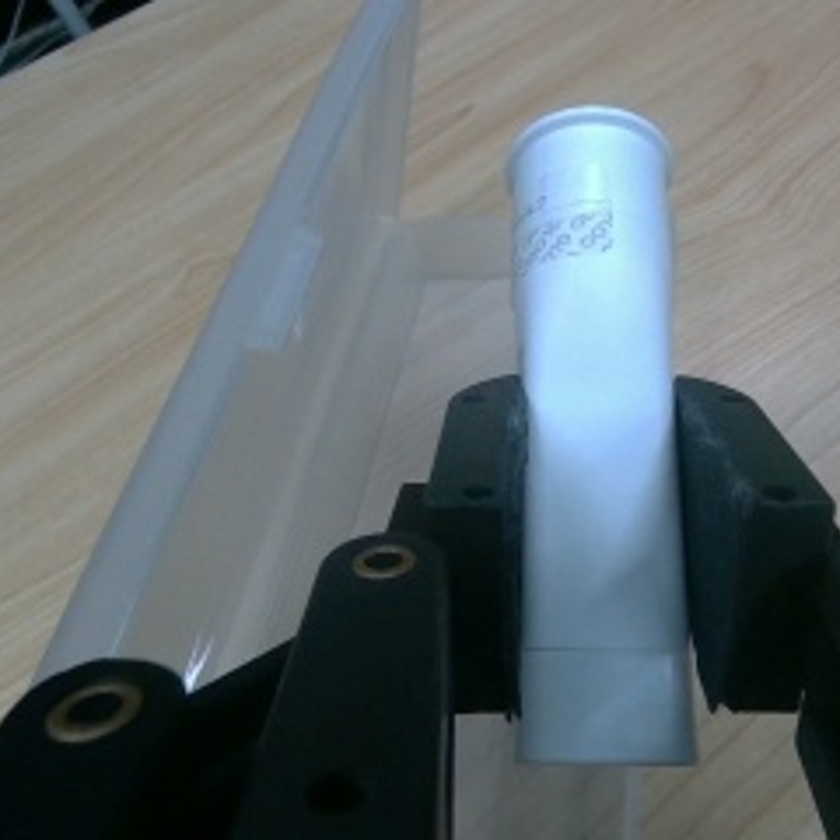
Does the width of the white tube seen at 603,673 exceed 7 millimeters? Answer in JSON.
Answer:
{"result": true}
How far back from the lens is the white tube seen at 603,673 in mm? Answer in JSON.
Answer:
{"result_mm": 84}
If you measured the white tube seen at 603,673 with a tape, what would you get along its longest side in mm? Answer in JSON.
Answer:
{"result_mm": 84}
